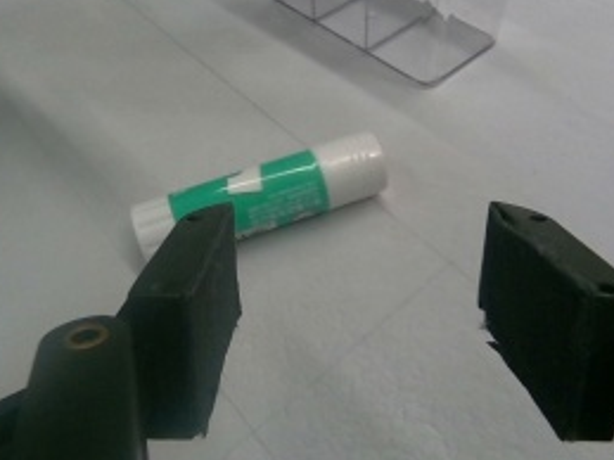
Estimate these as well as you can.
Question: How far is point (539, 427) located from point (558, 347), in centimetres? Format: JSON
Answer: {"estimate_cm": 9.7}

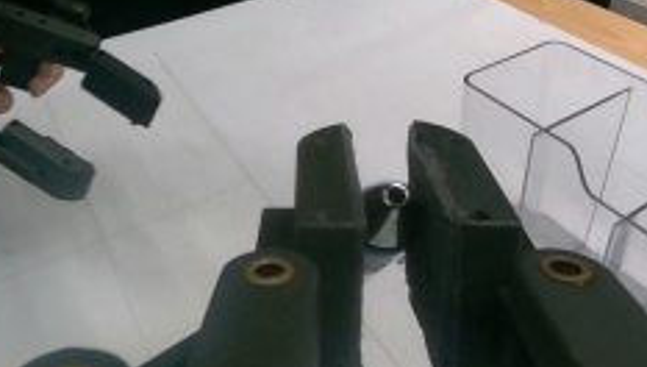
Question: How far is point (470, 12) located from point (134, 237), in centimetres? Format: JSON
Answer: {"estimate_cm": 35.4}

